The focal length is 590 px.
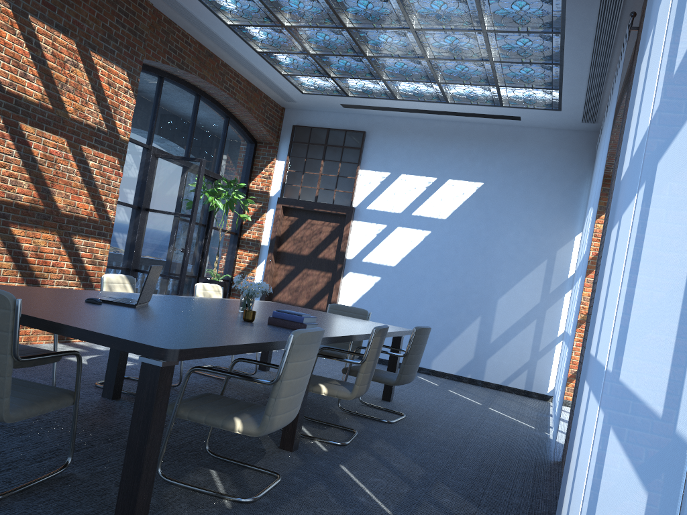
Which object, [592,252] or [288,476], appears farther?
[592,252]

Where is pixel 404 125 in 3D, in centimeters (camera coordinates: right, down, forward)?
(100, -254, 965)

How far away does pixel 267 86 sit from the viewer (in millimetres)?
9324

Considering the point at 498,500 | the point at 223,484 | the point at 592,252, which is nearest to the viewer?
the point at 223,484

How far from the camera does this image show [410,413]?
6.05m

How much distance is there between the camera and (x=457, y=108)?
345 inches

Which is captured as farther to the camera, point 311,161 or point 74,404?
point 311,161

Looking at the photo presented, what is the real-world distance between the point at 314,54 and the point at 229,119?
8.12 ft

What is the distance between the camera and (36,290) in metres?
3.75

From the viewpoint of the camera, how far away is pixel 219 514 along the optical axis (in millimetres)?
2844

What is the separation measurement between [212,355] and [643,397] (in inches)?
74.8

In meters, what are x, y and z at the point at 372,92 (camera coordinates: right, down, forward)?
(0.43, -2.78, 8.76)

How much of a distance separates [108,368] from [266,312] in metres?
1.41

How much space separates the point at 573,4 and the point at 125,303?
4.58 metres

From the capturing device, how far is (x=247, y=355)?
7944 millimetres

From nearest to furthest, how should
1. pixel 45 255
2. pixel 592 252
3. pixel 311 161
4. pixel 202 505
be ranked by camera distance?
pixel 202 505, pixel 45 255, pixel 592 252, pixel 311 161

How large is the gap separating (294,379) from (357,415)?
2508mm

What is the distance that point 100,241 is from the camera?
678cm

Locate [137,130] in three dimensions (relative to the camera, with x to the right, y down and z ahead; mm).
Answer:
(-2680, -1960, 7723)

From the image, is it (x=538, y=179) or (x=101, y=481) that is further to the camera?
(x=538, y=179)

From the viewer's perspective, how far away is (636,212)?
1.96 meters

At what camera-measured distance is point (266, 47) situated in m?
7.69

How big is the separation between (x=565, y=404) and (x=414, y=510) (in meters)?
5.85
